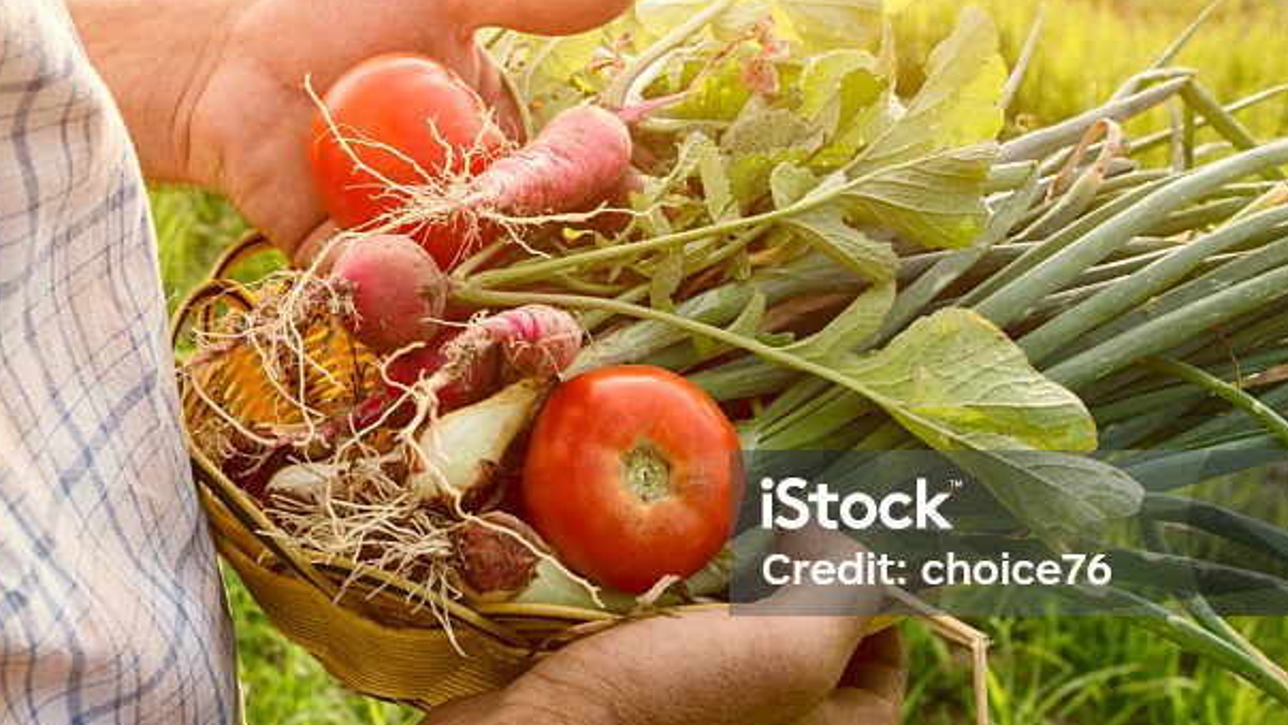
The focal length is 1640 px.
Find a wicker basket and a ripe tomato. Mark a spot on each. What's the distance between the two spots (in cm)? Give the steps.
Wicker basket: pixel (340, 593), depth ≈ 50.3 cm
Ripe tomato: pixel (632, 476), depth ≈ 50.3 cm
Gap across the image ≈ 9.7 cm
Depth gap = 50.3 - 50.3 = 0.0 cm
Total distance = √(gap across the image² + depth gap²) = √(9.7² + 0.0²) = 9.7 cm
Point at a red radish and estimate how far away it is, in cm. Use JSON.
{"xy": [480, 359], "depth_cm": 52.8}
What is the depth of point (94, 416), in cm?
43.4
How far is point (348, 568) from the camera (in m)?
0.52
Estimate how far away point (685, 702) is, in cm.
46.2
